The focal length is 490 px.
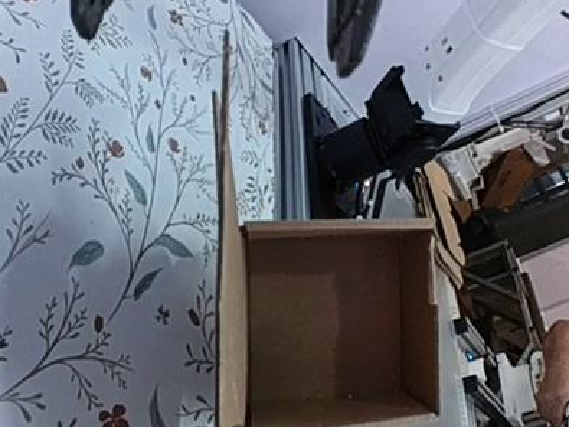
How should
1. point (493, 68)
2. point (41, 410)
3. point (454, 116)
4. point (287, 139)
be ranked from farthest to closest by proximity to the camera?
1. point (287, 139)
2. point (454, 116)
3. point (493, 68)
4. point (41, 410)

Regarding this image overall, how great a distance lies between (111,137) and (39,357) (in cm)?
13.9

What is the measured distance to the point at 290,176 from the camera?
46.2 cm

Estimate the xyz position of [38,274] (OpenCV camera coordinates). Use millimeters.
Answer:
(-109, 28, 198)

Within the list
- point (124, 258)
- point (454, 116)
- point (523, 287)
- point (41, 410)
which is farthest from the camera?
point (523, 287)

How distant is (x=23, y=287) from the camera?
18.9 centimetres

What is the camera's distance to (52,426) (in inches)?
6.90

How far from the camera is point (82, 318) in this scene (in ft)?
0.69

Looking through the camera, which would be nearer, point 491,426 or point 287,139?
point 287,139

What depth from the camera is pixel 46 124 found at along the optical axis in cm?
23.2

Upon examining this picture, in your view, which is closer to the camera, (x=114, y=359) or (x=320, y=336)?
(x=114, y=359)

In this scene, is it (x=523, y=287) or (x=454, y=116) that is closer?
(x=454, y=116)

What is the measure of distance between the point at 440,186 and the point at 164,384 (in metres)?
0.96

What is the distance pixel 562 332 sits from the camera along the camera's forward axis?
0.92m

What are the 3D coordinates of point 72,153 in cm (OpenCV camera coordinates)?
(-11.2, -3.1, 24.1)

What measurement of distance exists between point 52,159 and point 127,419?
0.442 ft

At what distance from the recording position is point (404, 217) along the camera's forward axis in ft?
2.53

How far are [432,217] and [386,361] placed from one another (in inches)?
25.01

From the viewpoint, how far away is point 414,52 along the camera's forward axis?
68.4 cm

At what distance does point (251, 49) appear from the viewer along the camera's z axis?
51.0cm

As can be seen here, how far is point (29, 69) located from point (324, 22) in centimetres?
49.0

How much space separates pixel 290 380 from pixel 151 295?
99 millimetres

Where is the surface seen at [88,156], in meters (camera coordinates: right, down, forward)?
(-0.107, -0.031, 0.252)
